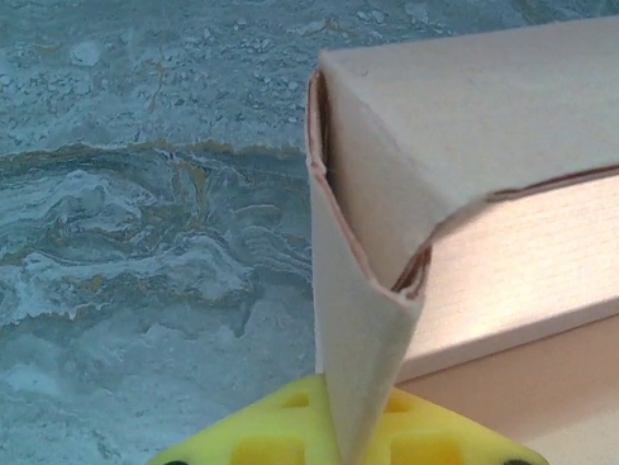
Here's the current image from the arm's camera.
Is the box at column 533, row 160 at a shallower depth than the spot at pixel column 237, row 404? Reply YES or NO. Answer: YES
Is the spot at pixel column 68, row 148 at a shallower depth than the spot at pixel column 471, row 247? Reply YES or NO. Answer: NO
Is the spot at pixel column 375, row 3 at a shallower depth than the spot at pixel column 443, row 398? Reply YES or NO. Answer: NO
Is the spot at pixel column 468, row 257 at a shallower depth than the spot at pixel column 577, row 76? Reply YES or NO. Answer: NO
